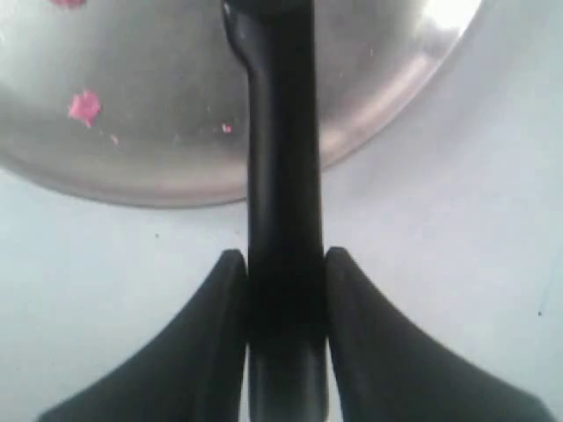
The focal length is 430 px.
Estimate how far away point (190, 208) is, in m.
0.19
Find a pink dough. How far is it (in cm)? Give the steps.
Position in the image: (84, 107)
Opposite edges: (78, 120), (92, 91)
Span in pixels = sqrt((92 - 78)^2 + (120 - 91)^2) = 32 px
Real span ≈ 1.4 cm
Distance from the camera = focal length * real span / span in pixels = 430 * 1.4 / 32 = 18.8 cm
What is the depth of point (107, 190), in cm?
18.9
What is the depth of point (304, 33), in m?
0.12
